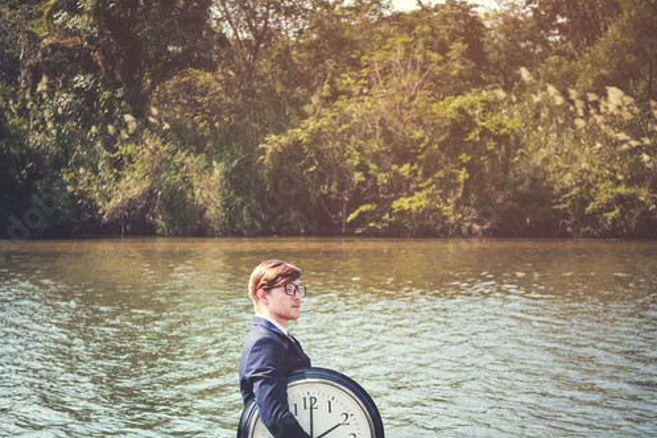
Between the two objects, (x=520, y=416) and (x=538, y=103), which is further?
(x=538, y=103)

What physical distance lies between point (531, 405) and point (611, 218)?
1052 inches

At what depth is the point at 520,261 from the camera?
28.5 metres

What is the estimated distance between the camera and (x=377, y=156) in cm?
3892

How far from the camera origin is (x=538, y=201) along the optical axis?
38.2 meters

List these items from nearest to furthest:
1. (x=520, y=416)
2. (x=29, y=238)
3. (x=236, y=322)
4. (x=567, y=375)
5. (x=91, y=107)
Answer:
(x=520, y=416), (x=567, y=375), (x=236, y=322), (x=29, y=238), (x=91, y=107)

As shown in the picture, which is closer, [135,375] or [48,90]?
[135,375]

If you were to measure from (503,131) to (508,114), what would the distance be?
235 cm

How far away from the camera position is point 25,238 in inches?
1477

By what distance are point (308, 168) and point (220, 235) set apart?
4.42m

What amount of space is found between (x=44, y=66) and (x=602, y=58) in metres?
28.9

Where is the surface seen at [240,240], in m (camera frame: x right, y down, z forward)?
(-3.22, 0.80, 36.32)

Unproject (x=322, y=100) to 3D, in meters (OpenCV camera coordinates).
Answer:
(-0.25, -5.18, 43.44)

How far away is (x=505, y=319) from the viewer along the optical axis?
18087 millimetres

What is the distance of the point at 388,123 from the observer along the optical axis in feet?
129

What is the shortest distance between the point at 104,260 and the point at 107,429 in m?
18.8

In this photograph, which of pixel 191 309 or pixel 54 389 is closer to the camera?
pixel 54 389

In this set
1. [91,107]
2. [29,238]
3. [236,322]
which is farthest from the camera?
[91,107]

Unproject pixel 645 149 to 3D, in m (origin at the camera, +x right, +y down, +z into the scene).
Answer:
(11.92, -2.60, 36.76)

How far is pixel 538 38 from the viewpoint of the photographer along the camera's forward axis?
65171 millimetres

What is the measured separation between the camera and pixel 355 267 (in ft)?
89.3

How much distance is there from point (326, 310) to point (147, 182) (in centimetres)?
2066

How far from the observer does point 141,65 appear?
4599 centimetres
